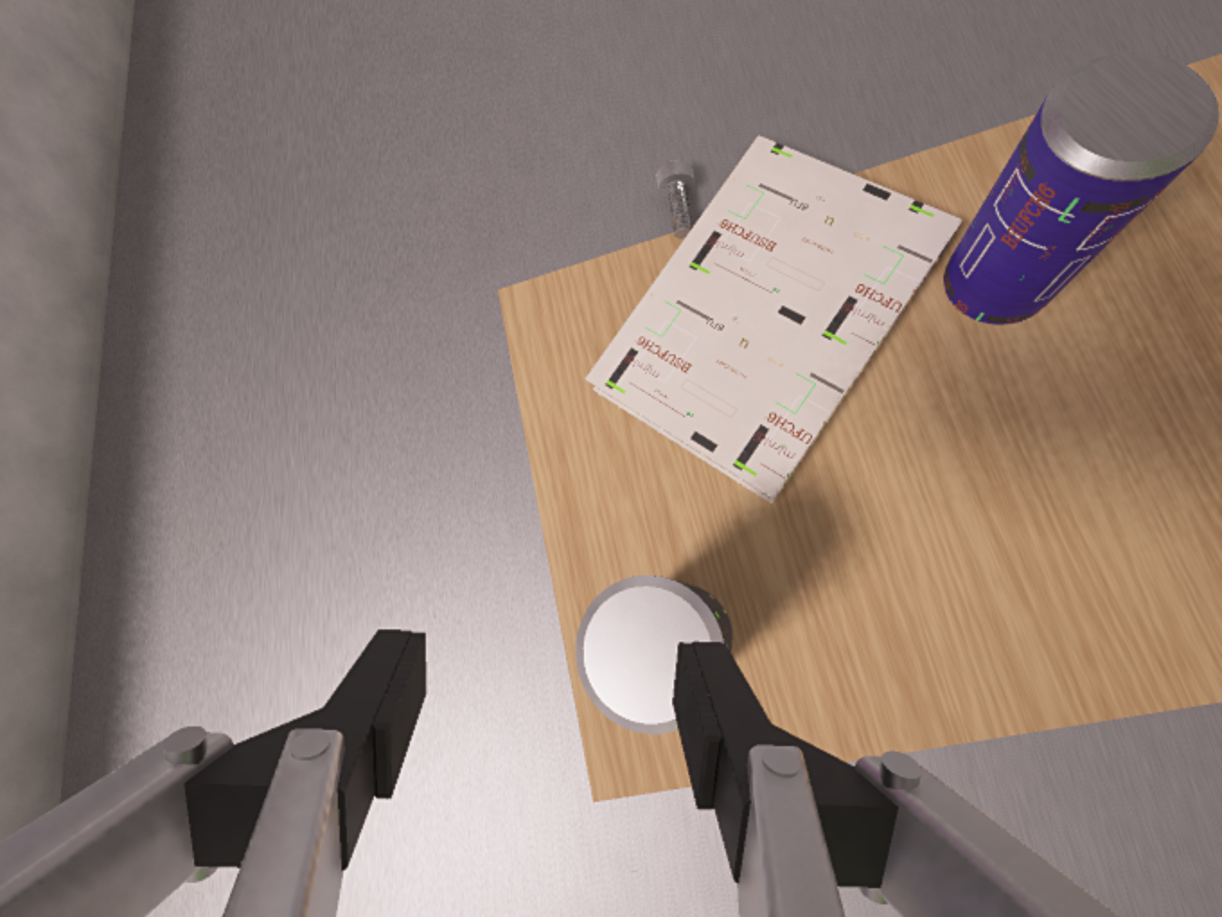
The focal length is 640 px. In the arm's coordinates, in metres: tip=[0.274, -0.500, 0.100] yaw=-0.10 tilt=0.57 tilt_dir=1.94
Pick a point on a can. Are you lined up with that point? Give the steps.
Can: pixel (644, 646)
Spot straight below the gripper: (649, 633)
Error right in the image ≈ -0.002 m
Error up in the image ≈ -0.004 m
Image right, in the arm's axes = (cos(yaw), sin(yaw)) = (cos(-0.10), sin(-0.10)) = (0.995, -0.100)
Image up, in the arm's axes = (-sin(yaw), cos(yaw)) = (0.100, 0.995)
Move = error right × image right + error up × image up = -0.002 × (0.995, -0.100) + (-0.004) × (0.100, 0.995) = (-0.002, -0.004) m
Goal = tip + move = (0.274, -0.500) + (-0.002, -0.004) = (0.272, -0.504) m
Length of the move = √((-0.002)² + (-0.004)²) = 0.004 m
Lined up (within 0.02 m)? 0.004 < 0.02, so yes
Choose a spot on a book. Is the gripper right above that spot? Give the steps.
Book: pixel (770, 311)
Spot straight below the gripper: (649, 633)
Error right in the image ≈ 0.050 m
Error up in the image ≈ 0.170 m
Image right, in the arm's axes = (cos(yaw), sin(yaw)) = (cos(-0.10), sin(-0.10)) = (0.995, -0.100)
Image up, in the arm's axes = (-sin(yaw), cos(yaw)) = (0.100, 0.995)
Move = error right × image right + error up × image up = 0.050 × (0.995, -0.100) + 0.170 × (0.100, 0.995) = (0.067, 0.164) m
Goal = tip + move = (0.274, -0.500) + (0.067, 0.164) = (0.341, -0.336) m
Length of the move = √(0.067² + 0.164²) = 0.177 m
Lined up (within 0.02 m)? 0.177 ≥ 0.02, so no
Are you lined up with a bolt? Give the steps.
Bolt: pixel (676, 193)
Spot straight below the gripper: (649, 633)
Error right in the image ≈ -0.001 m
Error up in the image ≈ 0.255 m
Image right, in the arm's axes = (cos(yaw), sin(yaw)) = (cos(-0.10), sin(-0.10)) = (0.995, -0.100)
Image up, in the arm's axes = (-sin(yaw), cos(yaw)) = (0.100, 0.995)
Move = error right × image right + error up × image up = -0.001 × (0.995, -0.100) + 0.255 × (0.100, 0.995) = (0.025, 0.254) m
Goal = tip + move = (0.274, -0.500) + (0.025, 0.254) = (0.299, -0.246) m
Length of the move = √(0.025² + 0.254²) = 0.255 m
Lined up (within 0.02 m)? 0.255 ≥ 0.02, so no
